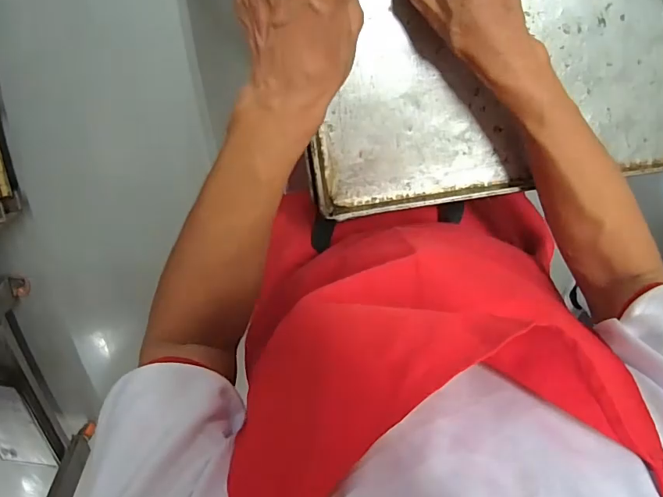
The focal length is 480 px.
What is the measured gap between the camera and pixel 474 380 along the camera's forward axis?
26.3cm

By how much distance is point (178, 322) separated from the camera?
1.133 feet

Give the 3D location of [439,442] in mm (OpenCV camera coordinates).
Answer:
(52, 95, 218)

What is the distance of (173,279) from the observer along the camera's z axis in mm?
353

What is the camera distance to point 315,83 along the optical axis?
1.007ft

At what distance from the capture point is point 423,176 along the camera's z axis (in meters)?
0.41

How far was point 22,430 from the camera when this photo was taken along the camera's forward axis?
1.43 m

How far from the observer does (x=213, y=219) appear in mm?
343

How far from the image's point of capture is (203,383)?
0.29 m

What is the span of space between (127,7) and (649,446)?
1.41 meters

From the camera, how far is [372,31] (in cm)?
36.0

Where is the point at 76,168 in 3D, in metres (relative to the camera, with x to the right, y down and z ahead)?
(-0.774, -0.236, 1.298)

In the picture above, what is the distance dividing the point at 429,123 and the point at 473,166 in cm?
5.6

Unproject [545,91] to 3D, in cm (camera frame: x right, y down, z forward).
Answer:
(15.5, -11.4, 31.1)
